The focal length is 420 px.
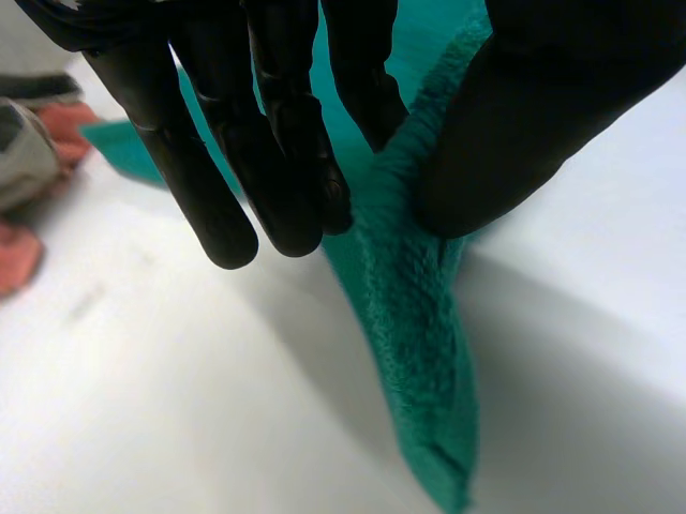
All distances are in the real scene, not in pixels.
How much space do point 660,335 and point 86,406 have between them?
0.844 ft

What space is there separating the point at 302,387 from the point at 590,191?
0.140m

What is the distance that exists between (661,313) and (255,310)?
162mm

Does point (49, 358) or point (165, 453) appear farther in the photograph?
point (49, 358)

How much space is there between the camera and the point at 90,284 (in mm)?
275

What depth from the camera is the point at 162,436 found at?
0.190 metres

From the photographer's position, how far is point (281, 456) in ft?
0.527

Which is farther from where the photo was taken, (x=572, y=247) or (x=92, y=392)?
(x=92, y=392)

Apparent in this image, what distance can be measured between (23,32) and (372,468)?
78.7cm

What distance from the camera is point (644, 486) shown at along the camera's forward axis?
0.120 metres

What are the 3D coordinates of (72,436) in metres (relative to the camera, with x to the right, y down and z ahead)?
(-0.138, 0.089, 0.211)

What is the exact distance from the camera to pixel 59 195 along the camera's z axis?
1.208ft

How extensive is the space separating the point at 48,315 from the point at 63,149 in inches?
6.86

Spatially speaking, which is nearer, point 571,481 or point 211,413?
point 571,481

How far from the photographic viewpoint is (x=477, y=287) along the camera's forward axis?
16.6 cm

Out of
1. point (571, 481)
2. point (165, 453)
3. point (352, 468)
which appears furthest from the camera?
point (165, 453)

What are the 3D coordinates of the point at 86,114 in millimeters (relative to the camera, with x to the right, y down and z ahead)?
(-237, -135, 384)

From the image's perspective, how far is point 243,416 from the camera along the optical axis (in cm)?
17.7

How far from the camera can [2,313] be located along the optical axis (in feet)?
0.997

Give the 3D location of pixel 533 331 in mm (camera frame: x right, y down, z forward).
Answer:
(67, 25, 149)

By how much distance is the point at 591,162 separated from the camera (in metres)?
0.173

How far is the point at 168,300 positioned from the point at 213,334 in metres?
0.044

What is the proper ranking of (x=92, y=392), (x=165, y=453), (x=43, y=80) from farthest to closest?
(x=43, y=80) > (x=92, y=392) > (x=165, y=453)
